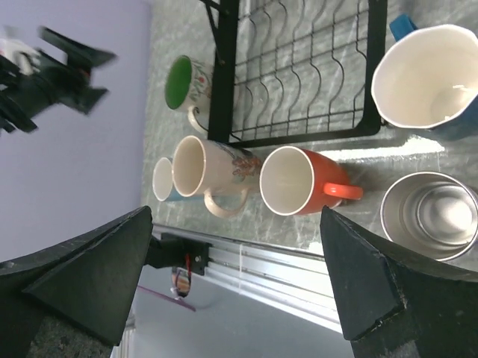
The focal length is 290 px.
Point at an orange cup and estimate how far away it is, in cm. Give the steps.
Pixel: (295, 181)
Opposite edges: (259, 181), (349, 181)
Size in the image = 349 − 259 = 90 px
True size ≈ 11.3 cm
Depth = focal length × true size / size in the image = 290 × 11.3 / 90 = 36.4 cm
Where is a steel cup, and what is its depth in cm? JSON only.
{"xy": [429, 215], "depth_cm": 30.3}
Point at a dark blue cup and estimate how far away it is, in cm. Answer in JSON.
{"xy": [426, 78], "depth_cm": 28.4}
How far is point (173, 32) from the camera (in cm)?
81.7
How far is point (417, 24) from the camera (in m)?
0.343
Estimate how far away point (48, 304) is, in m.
0.073
